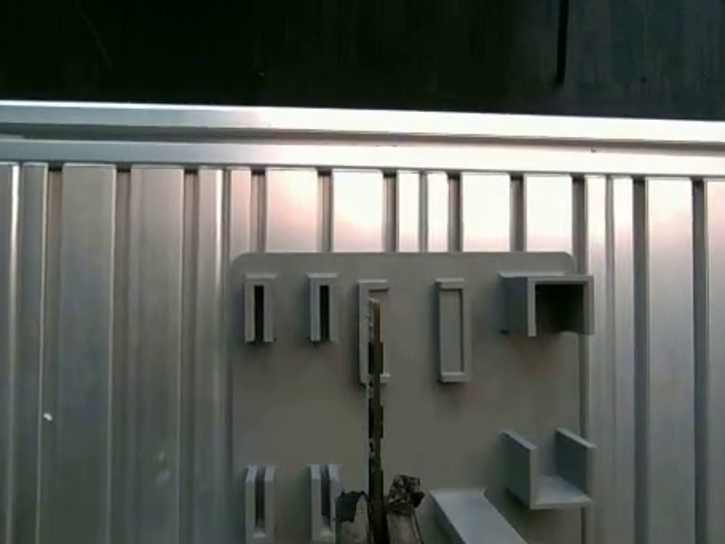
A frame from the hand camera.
Can you tell how far point [692, 16] is from the camera?
1314mm
Is point [419, 96] set back farther from the camera than point [293, 136]? Return a boolean.
true
From the camera, how far is point [425, 332]?
379mm
distance from camera to point [55, 166]?
363mm
distance from camera to point [56, 353]?
358mm
Can you estimate how far point [56, 353] is from point [692, 16]?
1406mm
Looking at this photo, what's the depth of point [650, 236]?
404mm
